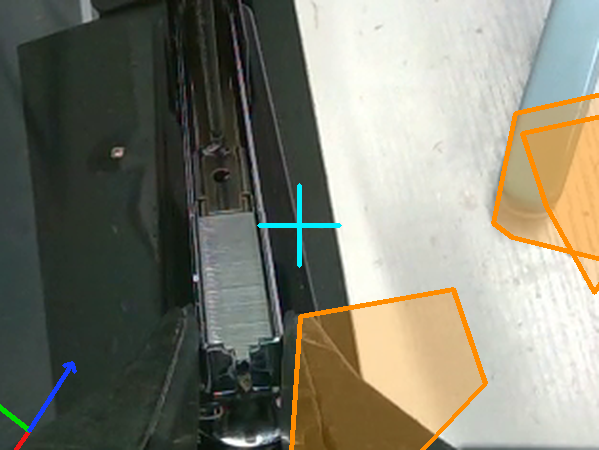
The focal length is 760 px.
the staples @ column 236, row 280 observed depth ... 0.139 meters
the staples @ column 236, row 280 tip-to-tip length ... 0.027 meters
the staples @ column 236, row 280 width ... 0.012 meters
